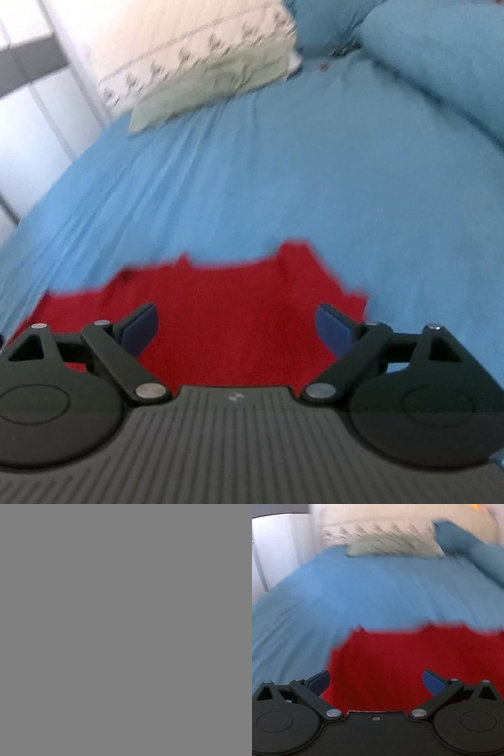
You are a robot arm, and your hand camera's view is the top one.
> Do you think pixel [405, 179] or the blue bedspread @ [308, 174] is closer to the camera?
pixel [405, 179]
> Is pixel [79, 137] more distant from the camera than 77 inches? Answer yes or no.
no
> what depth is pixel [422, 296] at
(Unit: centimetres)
18.2 centimetres
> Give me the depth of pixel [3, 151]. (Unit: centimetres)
80.9 centimetres
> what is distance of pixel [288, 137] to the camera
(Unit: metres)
0.470 metres
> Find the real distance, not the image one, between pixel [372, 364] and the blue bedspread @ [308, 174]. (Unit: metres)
0.317 metres
